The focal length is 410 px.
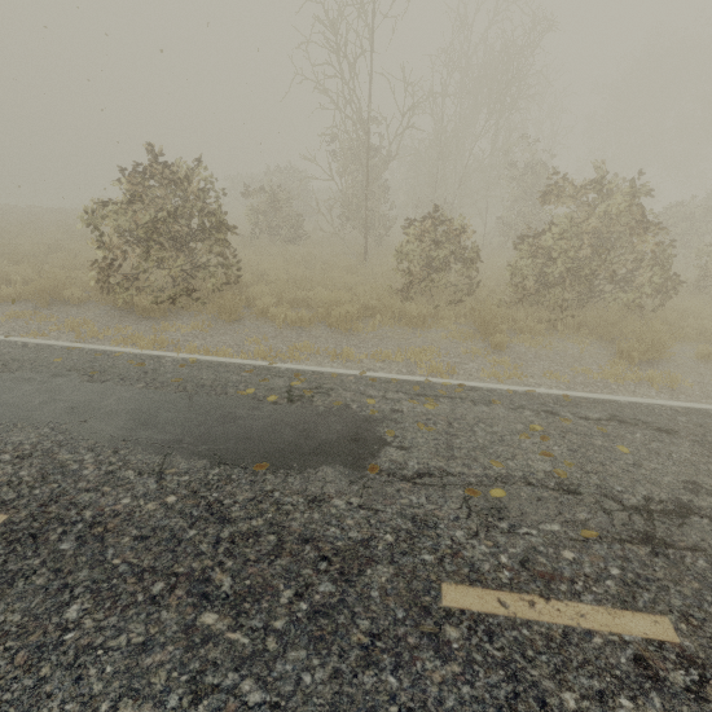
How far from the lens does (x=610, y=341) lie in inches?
333

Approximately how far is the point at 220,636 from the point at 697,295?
46.8ft

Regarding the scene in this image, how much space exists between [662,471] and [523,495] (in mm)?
1648

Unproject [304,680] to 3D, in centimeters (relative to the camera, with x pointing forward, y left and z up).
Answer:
(240, 29, -185)

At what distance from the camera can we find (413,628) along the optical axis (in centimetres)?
266

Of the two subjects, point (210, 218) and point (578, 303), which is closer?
point (210, 218)

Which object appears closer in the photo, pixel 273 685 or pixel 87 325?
pixel 273 685

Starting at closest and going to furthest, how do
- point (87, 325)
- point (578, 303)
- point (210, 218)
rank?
1. point (87, 325)
2. point (210, 218)
3. point (578, 303)

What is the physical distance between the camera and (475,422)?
5.02 m

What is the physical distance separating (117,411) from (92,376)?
1291 millimetres

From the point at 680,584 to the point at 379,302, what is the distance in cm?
722

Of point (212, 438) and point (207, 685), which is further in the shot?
point (212, 438)

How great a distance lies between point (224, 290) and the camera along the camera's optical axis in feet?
34.1

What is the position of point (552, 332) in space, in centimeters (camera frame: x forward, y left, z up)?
(894, -431, 52)

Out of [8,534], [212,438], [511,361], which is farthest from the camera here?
[511,361]

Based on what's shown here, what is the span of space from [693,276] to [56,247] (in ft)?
73.5

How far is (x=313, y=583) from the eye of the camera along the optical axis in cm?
295

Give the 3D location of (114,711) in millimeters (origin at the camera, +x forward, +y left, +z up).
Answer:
(2264, 1276, -1884)

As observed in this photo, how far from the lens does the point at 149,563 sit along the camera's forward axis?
3.08 metres

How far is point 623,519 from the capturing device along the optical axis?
3.55m

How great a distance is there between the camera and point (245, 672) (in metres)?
2.43

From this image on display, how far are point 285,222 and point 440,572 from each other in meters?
15.9

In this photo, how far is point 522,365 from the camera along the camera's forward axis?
7145mm
